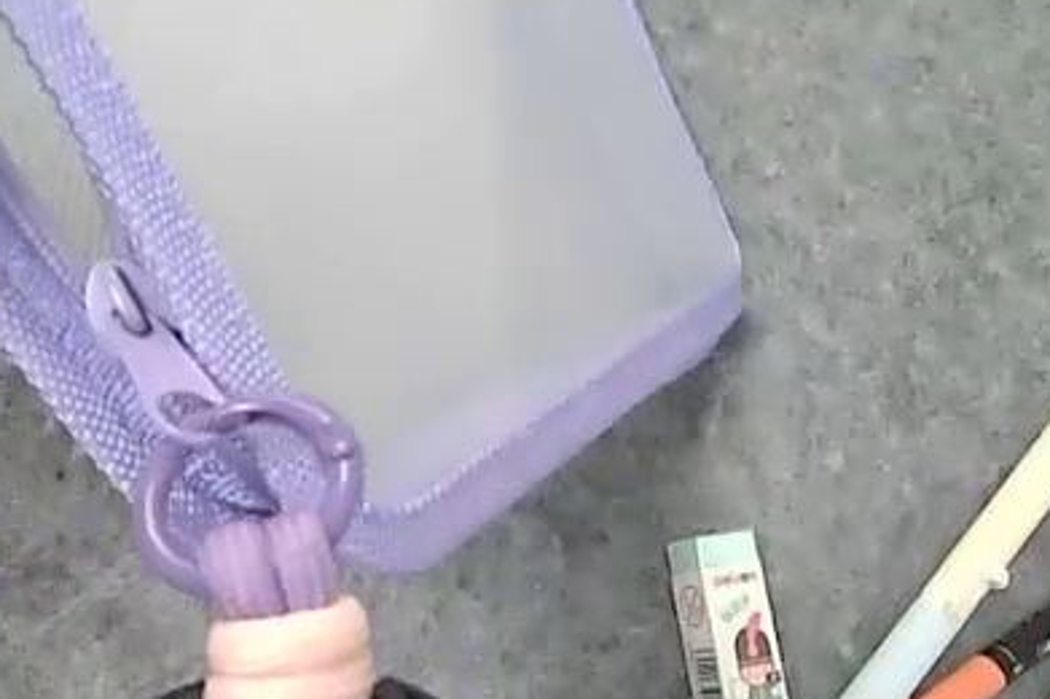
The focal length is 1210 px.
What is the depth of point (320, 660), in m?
0.122
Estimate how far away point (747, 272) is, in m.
0.315
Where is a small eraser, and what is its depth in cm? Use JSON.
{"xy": [734, 657], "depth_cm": 28.3}
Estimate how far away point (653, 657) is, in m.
0.292
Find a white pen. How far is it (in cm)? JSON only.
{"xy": [978, 565], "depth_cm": 30.0}
